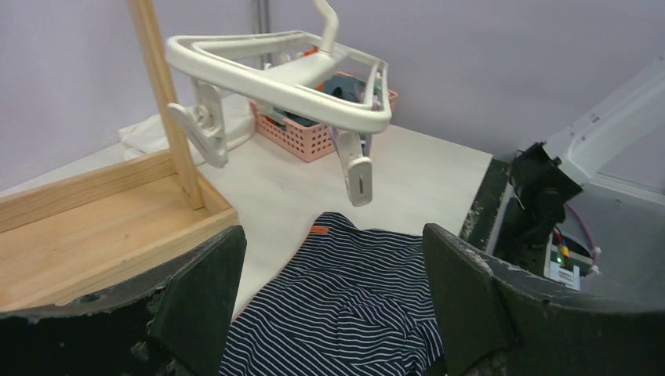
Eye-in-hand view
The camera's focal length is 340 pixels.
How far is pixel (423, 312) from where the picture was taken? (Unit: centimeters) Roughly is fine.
42 cm.

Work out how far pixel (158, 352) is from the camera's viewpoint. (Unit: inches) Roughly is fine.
3 in.

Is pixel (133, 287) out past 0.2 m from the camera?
No.

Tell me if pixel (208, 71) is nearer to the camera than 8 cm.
No.

